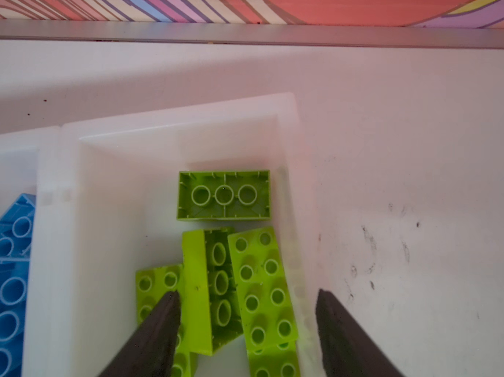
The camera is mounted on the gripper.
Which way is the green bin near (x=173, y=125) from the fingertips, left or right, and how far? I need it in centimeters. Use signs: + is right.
-3.4
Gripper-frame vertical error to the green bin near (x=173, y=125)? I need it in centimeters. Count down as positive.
-4.8
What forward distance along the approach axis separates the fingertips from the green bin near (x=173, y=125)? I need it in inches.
2.3
